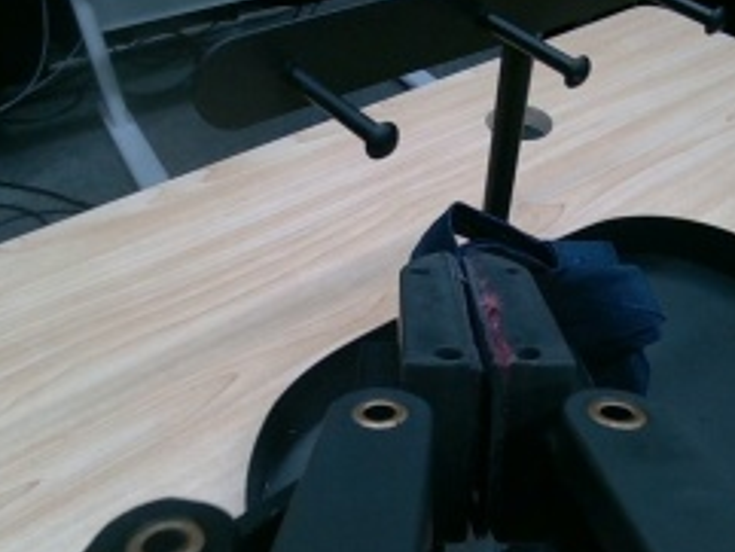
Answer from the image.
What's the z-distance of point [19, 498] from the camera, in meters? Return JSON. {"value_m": 0.294}
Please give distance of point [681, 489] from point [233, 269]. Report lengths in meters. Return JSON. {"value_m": 0.350}
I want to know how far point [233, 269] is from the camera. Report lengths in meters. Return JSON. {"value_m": 0.391}
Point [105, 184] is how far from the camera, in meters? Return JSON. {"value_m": 1.495}
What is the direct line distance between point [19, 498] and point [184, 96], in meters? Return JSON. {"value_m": 1.594}
